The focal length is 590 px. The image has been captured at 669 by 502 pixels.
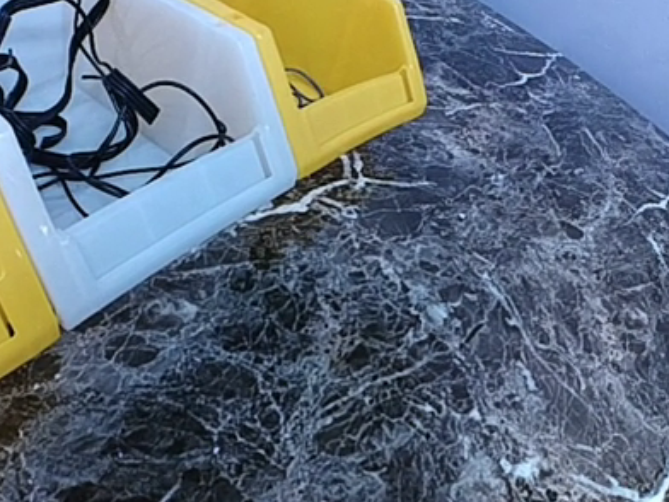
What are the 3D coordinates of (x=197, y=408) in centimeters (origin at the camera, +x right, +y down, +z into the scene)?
(-4.8, 5.5, 19.6)

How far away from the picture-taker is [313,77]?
361 millimetres

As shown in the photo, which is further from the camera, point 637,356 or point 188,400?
point 637,356

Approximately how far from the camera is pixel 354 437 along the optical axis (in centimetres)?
20.4

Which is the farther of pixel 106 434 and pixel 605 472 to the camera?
pixel 605 472

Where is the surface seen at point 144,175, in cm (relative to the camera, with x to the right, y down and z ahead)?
(-8.9, -3.6, 26.3)

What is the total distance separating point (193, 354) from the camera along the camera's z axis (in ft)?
0.69

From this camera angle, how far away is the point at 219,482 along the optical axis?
179 mm

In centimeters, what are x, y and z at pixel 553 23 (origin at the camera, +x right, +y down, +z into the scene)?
(26.6, -28.4, 65.0)

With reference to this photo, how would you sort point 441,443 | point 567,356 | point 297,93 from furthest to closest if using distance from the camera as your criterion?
1. point 297,93
2. point 567,356
3. point 441,443

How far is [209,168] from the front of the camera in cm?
21.9

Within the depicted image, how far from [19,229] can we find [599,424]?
0.24m

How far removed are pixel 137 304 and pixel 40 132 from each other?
12.1 cm

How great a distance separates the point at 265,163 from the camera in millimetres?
239

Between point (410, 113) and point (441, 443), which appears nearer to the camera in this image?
point (441, 443)

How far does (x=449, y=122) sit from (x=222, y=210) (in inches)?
8.62

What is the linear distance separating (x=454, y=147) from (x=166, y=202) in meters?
0.22

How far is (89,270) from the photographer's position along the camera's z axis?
178 mm

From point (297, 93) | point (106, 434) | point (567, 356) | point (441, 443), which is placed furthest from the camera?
point (297, 93)

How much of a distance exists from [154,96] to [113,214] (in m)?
0.10

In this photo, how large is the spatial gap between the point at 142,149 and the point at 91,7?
7.9 cm

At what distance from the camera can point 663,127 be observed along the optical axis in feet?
1.94

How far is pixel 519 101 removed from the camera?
45.2 centimetres
